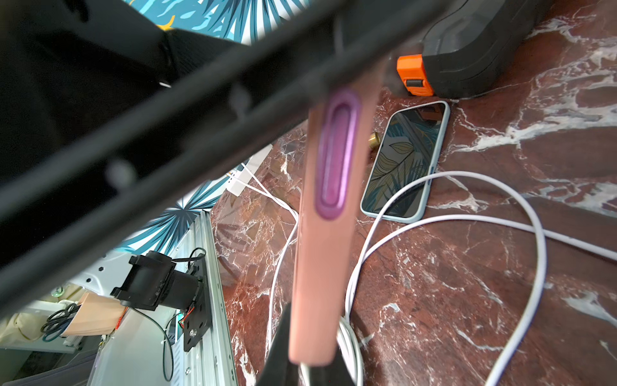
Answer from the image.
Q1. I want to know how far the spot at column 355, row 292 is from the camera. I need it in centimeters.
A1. roughly 23.9 centimeters

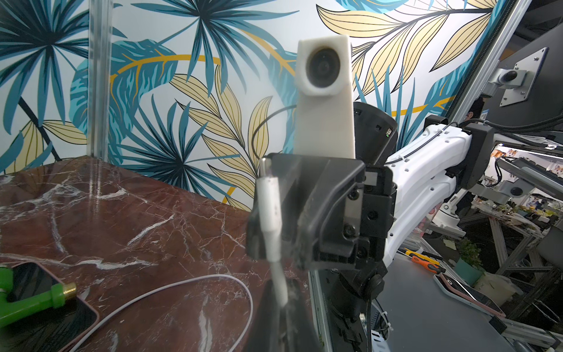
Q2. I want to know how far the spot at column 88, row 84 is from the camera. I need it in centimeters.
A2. roughly 57.3 centimeters

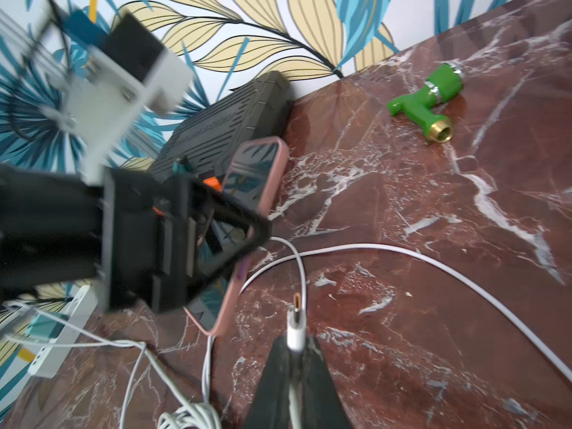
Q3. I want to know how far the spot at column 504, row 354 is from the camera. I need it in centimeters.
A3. roughly 15.9 centimeters

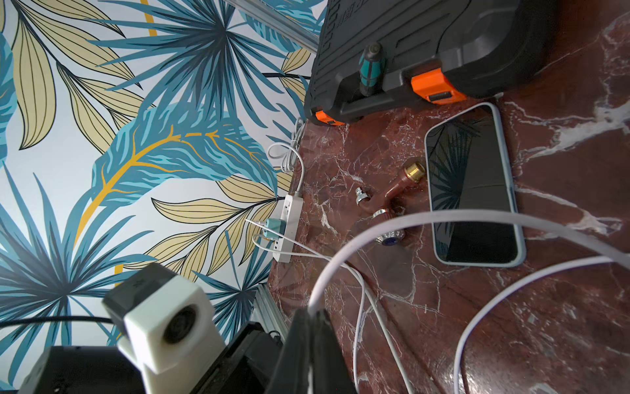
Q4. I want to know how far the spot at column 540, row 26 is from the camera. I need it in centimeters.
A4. roughly 17.5 centimeters

